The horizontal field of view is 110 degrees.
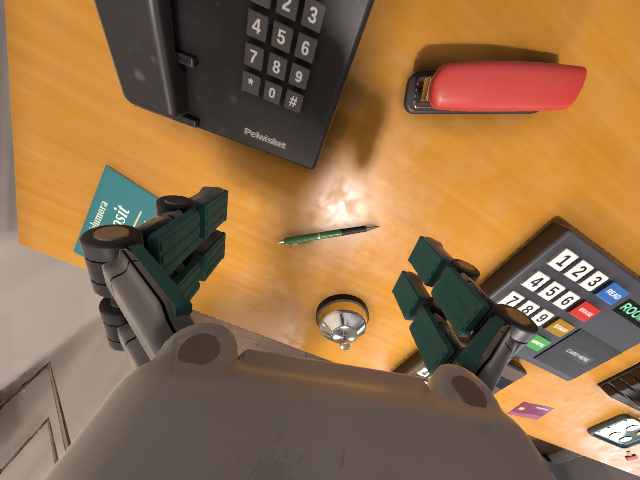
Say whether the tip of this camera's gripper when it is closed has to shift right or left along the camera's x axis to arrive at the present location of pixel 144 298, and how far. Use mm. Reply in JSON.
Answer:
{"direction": "left", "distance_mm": 46}

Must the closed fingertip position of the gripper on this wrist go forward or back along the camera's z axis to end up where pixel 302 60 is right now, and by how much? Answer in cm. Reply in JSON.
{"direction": "forward", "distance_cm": 4.2}

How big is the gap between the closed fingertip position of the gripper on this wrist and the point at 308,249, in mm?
182

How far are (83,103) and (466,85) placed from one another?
383 mm

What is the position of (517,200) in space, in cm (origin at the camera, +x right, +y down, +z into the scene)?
(25.6, -5.1, 29.3)

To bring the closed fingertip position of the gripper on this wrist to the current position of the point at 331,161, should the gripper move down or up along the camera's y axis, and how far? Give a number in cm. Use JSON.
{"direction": "up", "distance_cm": 9.9}

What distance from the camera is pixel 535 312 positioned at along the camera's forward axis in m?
0.341

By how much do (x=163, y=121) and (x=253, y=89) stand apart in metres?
0.124

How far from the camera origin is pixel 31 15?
0.696ft

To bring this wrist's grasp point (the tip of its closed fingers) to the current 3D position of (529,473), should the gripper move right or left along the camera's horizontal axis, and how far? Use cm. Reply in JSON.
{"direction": "right", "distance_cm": 3.8}

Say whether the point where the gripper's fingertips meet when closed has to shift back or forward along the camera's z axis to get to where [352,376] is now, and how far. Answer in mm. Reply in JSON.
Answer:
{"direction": "back", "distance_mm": 96}

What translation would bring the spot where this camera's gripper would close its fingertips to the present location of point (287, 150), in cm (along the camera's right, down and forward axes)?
(-3.5, -10.1, 9.6)

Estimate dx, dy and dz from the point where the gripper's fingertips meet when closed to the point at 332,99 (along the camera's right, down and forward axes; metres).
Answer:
(0.012, -0.134, 0.060)

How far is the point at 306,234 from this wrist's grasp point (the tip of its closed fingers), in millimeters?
165

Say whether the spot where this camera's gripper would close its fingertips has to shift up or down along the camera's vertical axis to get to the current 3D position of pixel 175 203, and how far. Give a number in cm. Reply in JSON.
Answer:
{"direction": "up", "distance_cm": 2.0}

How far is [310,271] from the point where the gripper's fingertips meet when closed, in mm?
204

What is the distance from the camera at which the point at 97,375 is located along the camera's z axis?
2.943 feet

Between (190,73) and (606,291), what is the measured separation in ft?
1.889

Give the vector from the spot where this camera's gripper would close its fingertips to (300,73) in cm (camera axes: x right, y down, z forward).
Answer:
(-1.6, -14.7, 4.5)

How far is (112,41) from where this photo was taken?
16.7 cm
